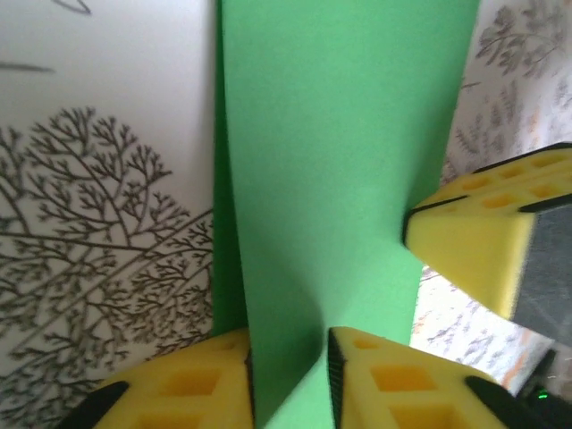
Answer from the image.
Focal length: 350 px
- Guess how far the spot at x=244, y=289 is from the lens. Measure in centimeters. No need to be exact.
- 8 centimeters
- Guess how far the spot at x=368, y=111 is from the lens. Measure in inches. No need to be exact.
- 4 inches
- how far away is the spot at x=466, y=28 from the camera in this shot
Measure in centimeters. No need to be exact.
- 12 centimeters
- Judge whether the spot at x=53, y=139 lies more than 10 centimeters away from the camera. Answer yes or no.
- no
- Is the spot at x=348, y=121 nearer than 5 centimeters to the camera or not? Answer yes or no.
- no
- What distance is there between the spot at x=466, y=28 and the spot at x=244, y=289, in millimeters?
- 115 millimeters
